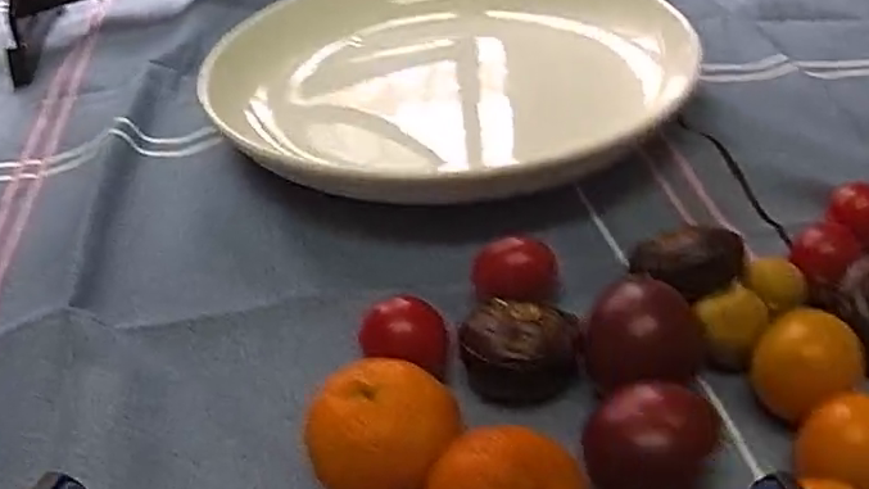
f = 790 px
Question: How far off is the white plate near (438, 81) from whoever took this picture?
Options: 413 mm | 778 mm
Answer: 413 mm

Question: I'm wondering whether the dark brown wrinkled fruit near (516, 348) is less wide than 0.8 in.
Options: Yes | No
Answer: No

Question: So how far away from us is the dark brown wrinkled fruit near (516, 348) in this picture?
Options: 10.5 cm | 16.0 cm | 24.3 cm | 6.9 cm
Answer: 24.3 cm

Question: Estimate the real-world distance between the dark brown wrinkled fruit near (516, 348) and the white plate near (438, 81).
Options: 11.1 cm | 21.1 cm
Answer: 21.1 cm

